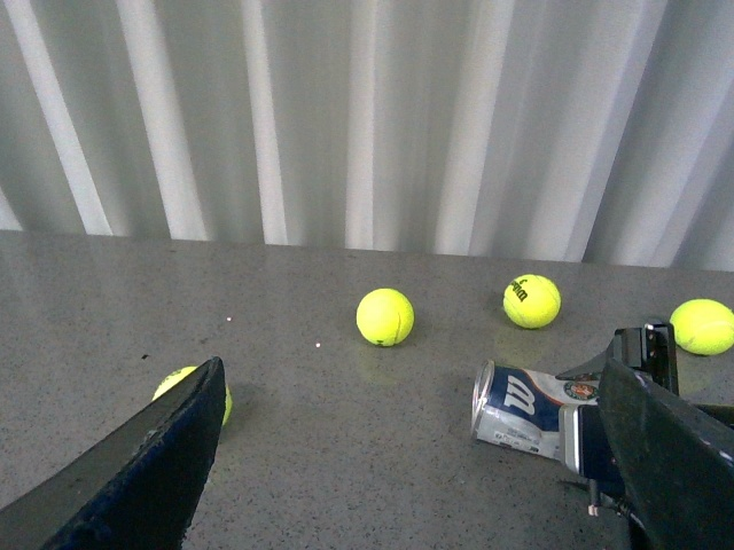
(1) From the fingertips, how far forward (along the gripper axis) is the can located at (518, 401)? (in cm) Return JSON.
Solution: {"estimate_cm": 20.6}
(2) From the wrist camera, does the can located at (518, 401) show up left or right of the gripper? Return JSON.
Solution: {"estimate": "right"}
